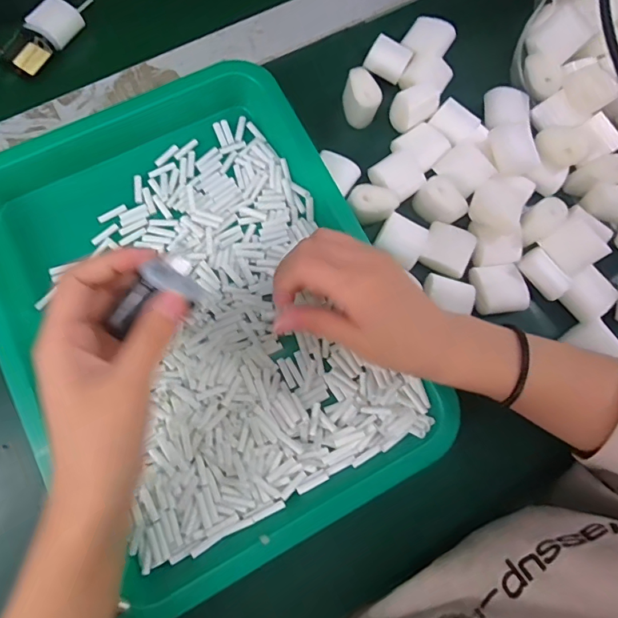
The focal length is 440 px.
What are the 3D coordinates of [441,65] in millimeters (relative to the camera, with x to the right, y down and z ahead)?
(113, -209, 369)

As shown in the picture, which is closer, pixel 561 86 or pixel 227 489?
pixel 227 489

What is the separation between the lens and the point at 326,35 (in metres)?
0.37

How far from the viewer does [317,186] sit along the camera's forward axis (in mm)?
333

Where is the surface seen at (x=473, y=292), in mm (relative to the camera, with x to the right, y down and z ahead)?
(121, -14, 342)

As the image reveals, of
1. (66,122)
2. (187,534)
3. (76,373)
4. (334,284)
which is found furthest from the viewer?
(66,122)

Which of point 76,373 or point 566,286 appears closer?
point 76,373

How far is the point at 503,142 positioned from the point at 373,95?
4.27 inches

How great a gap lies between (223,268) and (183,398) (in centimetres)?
9.8

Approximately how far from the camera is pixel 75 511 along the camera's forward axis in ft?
0.65

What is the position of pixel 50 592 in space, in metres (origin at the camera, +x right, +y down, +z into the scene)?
(-0.117, 0.126, 0.200)

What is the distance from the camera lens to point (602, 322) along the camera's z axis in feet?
1.17

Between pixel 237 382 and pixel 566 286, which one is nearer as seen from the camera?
pixel 237 382

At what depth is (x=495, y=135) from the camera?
13.57 inches

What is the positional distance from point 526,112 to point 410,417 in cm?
27.6

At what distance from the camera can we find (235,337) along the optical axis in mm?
319

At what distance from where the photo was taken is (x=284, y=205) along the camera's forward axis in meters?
0.34

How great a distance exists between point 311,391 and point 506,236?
0.19 metres

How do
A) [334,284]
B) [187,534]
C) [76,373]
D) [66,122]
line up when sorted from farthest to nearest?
1. [66,122]
2. [187,534]
3. [334,284]
4. [76,373]

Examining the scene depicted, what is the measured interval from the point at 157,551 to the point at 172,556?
0.42 inches

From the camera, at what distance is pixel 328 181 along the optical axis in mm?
330

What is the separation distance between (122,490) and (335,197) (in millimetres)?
235

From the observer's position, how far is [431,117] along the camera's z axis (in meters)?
0.36
